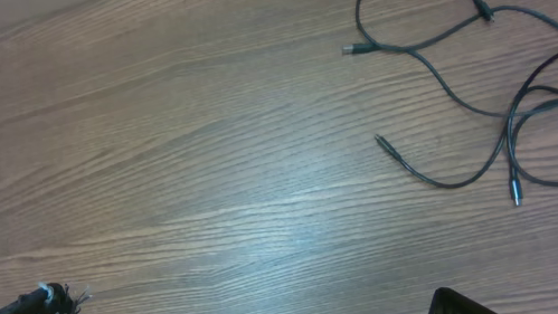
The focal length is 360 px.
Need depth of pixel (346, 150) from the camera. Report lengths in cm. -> 46.7 cm
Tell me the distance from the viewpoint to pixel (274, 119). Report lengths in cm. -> 48.7 cm
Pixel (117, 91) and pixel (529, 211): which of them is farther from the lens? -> Pixel (117, 91)
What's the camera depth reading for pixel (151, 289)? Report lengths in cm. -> 45.0 cm
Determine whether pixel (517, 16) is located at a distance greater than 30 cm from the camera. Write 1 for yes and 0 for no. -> 1
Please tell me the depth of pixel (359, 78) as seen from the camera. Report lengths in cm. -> 48.7 cm
